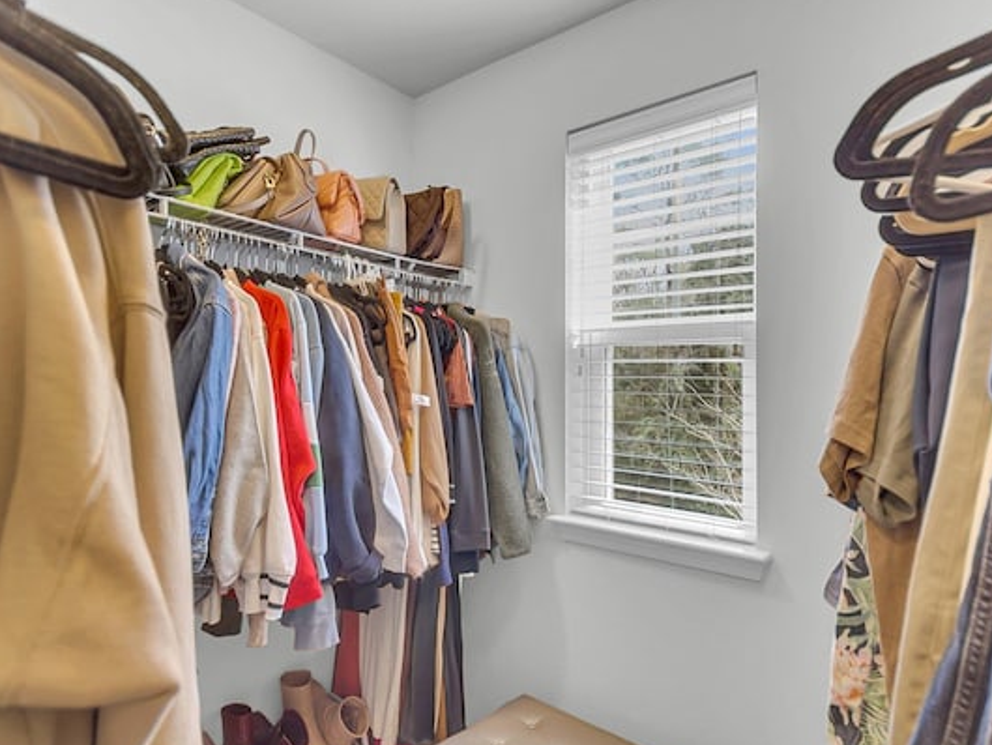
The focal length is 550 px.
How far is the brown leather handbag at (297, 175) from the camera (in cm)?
156.2
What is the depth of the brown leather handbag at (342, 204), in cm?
172.9
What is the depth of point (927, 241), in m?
0.595
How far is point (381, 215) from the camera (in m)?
1.854
